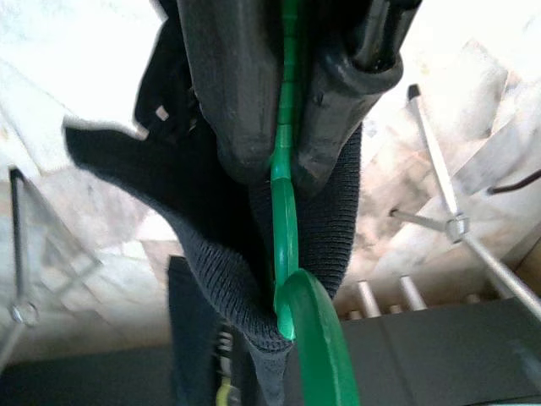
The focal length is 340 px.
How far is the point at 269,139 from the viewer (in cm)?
7.0

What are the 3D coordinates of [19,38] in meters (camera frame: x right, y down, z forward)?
(-0.515, -0.358, 0.680)

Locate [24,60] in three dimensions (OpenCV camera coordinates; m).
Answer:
(-0.525, -0.325, 0.707)

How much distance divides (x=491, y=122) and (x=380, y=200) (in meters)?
0.374

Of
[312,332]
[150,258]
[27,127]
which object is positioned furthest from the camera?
[150,258]

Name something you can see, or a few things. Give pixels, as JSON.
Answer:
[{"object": "green hanger", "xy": [292, 296]}]

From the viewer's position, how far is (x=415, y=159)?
0.991m

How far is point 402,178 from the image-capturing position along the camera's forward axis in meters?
1.033

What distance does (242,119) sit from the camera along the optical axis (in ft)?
0.207

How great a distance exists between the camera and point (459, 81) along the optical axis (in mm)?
850

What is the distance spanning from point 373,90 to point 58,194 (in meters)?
1.067

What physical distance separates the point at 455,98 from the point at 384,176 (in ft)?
0.912

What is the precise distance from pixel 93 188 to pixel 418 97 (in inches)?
35.64

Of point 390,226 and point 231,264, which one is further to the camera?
point 390,226

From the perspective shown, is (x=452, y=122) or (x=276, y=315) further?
(x=452, y=122)

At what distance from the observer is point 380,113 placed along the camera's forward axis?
0.882 m

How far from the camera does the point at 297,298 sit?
0.067m

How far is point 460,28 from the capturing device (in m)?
0.767
